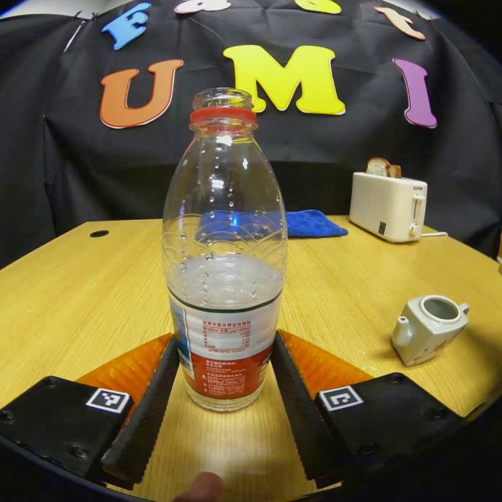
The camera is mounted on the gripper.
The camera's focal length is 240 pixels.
Direction check: does moving the blue cloth at pixel 309,225 to the bottle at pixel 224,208 mean going left or right in the image? left
Imagine the robot picked up the bottle and placed it at the blue cloth at pixel 309,225. Would it have moved the object closer to the camera or farther from the camera? farther
Would the bottle be narrow enough for fingers opened to 8cm? yes
